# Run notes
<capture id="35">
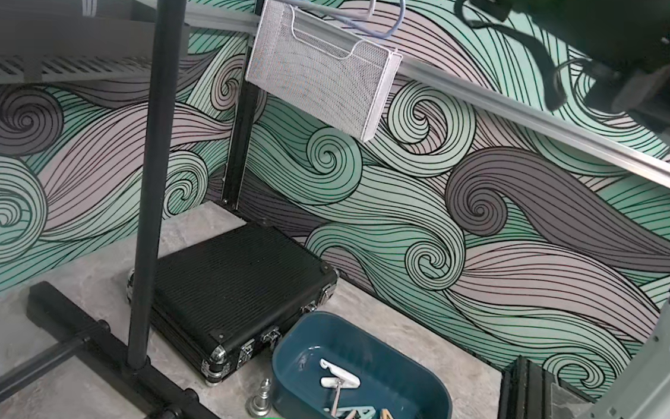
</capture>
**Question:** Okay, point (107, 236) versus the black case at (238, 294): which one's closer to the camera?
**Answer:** the black case at (238, 294)

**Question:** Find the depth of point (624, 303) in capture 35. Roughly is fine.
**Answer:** roughly 694 mm

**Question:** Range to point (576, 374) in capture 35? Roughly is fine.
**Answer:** roughly 757 mm

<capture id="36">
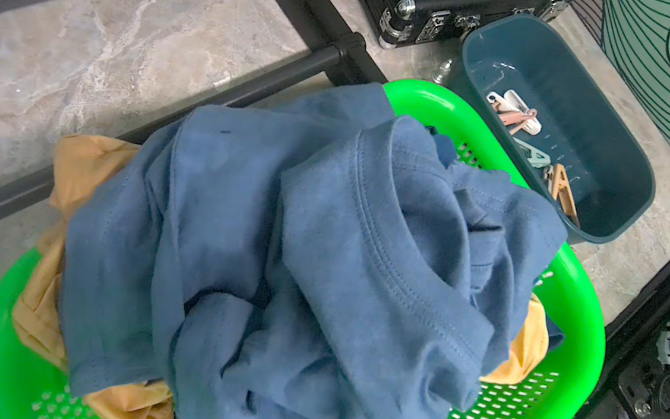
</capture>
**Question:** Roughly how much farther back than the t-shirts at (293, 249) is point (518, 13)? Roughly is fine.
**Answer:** roughly 270 mm

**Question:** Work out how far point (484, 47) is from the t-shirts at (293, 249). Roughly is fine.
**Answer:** roughly 400 mm

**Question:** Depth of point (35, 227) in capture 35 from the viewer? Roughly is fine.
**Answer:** roughly 608 mm

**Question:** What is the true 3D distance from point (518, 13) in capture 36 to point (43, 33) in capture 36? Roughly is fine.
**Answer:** roughly 486 mm

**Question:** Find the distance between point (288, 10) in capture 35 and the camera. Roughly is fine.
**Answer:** roughly 715 mm

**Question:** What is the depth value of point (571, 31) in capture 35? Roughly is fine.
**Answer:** roughly 152 mm

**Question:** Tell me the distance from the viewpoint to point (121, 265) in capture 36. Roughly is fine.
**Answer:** roughly 202 mm

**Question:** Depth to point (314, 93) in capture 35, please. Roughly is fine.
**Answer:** roughly 742 mm

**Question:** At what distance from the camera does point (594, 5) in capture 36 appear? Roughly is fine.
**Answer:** roughly 667 mm

